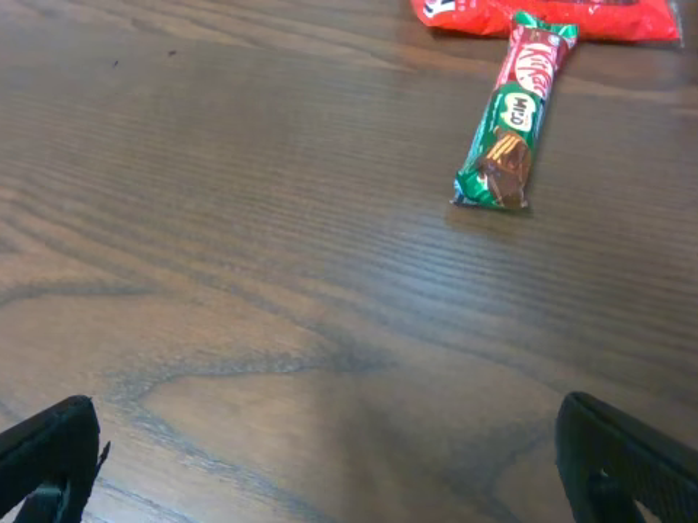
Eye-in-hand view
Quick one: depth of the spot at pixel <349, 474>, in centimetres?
17.4 cm.
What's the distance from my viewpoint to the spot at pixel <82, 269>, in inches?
8.7 in.
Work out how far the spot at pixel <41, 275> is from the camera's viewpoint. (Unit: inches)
8.7 in.
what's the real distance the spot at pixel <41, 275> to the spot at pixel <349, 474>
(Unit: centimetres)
17.3 cm.
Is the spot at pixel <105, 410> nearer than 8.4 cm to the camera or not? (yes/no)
No.
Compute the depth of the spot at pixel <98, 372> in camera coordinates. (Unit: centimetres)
19.5 cm.
